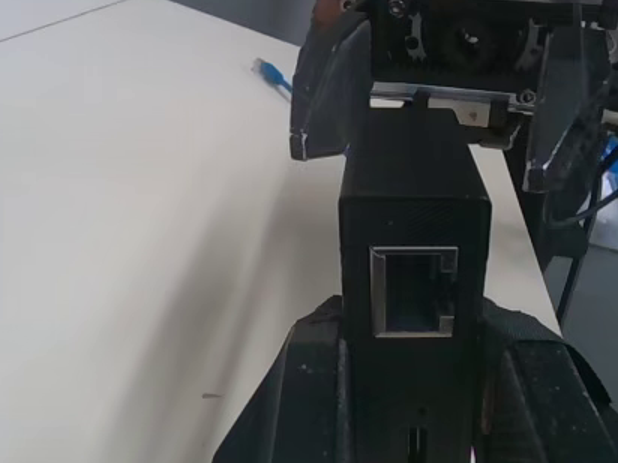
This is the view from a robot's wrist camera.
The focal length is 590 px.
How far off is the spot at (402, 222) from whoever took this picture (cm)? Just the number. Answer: 8
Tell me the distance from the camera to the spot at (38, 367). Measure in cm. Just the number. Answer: 19
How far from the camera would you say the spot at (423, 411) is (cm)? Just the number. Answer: 8
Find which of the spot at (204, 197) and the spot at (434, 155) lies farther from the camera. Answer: spot at (204, 197)
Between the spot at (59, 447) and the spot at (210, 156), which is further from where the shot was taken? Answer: spot at (210, 156)
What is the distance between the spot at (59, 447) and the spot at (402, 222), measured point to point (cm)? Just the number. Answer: 14
